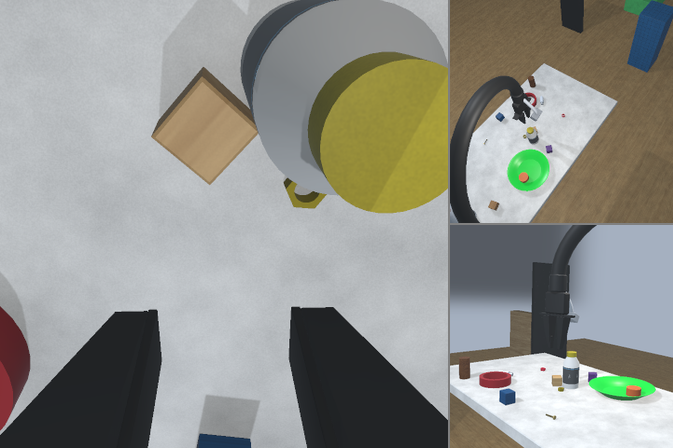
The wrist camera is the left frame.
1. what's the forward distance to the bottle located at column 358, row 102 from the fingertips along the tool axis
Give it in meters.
0.009 meters
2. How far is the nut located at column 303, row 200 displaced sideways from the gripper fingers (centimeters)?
right: 3.6 centimeters
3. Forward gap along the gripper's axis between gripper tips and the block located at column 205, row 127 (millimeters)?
88 millimeters
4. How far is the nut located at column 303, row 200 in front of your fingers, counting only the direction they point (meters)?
0.112 meters
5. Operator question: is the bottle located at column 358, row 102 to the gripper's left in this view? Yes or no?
no
